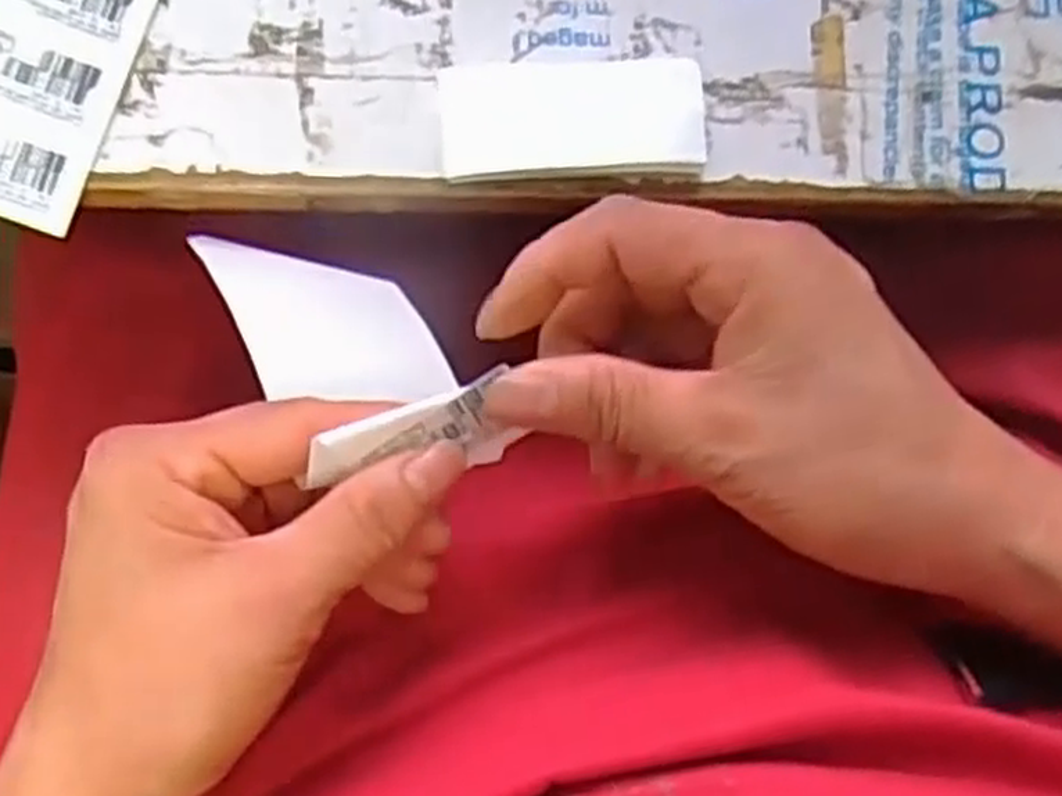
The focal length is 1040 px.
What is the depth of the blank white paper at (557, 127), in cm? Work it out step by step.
Endpoints: (440, 121), (705, 114)
Actual size ~ 7.9 cm
Size in pixels = sqrt((705 - 440)**2 + (121 - 114)**2) = 265 px
Distance = focal length * actual size / size in pixels = 1040 * 7.9 / 265 = 31.0 cm
